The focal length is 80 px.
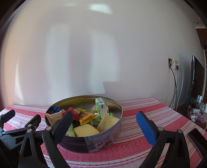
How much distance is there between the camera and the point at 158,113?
0.268m

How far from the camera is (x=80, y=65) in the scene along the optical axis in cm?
31.4

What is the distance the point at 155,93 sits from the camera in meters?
0.422

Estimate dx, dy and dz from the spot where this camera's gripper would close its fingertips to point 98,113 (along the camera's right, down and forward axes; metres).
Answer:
(-0.017, 0.040, 0.110)

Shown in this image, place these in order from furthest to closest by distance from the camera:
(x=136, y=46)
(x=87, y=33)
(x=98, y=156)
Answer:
(x=136, y=46), (x=87, y=33), (x=98, y=156)

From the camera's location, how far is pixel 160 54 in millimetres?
368

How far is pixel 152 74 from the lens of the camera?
38.8cm

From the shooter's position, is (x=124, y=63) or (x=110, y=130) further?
(x=124, y=63)

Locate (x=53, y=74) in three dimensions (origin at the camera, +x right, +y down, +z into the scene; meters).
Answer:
(-0.229, -0.067, 0.299)

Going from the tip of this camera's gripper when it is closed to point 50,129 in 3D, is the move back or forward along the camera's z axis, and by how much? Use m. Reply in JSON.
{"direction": "back", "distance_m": 0.068}

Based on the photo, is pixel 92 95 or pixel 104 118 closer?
pixel 104 118

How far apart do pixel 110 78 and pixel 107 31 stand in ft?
0.738

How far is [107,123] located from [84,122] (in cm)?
6.5

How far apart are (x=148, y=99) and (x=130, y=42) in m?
0.329

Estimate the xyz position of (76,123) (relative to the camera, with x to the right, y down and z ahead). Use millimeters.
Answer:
(-90, 114, 227)

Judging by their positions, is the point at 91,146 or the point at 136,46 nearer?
the point at 91,146

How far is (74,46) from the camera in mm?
290

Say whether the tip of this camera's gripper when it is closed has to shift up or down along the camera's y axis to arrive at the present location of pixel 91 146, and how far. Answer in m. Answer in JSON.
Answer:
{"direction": "down", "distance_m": 0.083}

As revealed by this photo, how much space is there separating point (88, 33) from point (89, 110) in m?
0.343

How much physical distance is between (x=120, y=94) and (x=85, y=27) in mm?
365

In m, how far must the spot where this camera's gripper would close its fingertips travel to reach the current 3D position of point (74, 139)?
0.079

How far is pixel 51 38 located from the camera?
25.5cm

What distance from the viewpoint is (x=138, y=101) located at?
397 millimetres

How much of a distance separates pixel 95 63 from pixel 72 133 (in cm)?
27.3

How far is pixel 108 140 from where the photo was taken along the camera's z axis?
0.495 ft

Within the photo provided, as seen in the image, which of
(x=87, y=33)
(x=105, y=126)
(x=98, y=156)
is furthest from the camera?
(x=87, y=33)

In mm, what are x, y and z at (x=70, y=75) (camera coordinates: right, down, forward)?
(-142, -57, 317)
